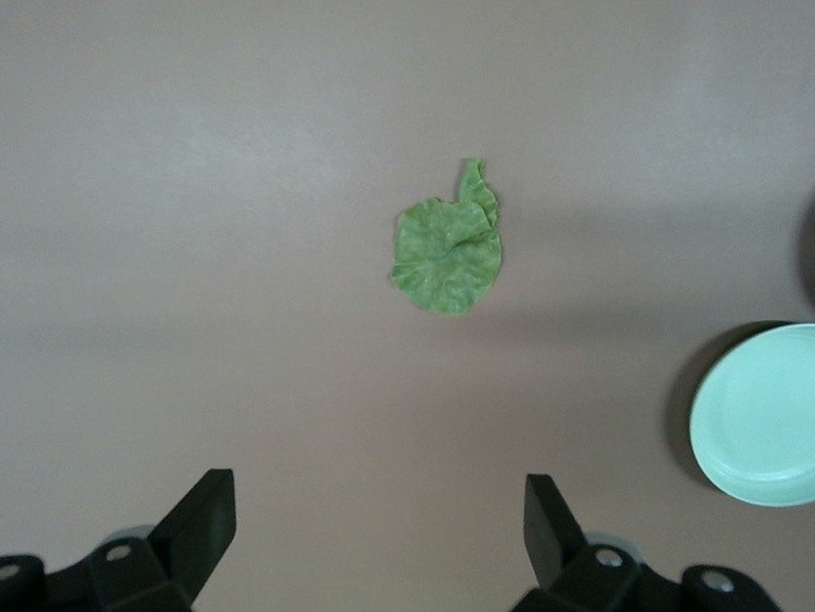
I need to know whether the crinkled green lettuce leaf near (448, 242) is less than 30 inches from the hand's fingertips.
Options: Yes | No
Yes
